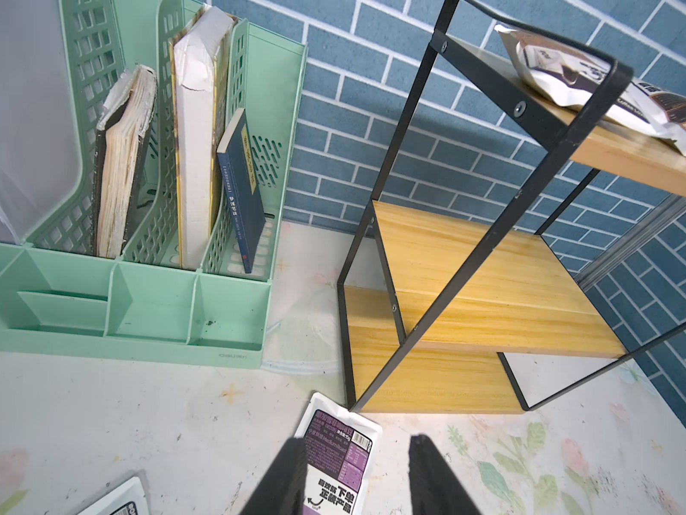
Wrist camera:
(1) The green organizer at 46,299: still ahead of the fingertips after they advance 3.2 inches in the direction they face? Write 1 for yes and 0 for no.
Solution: 1
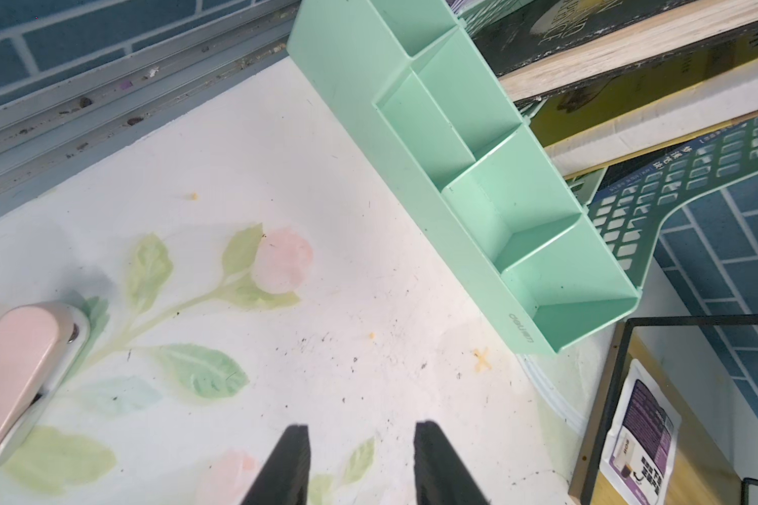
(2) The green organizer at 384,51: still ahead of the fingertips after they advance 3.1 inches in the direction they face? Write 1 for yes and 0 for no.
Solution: 1
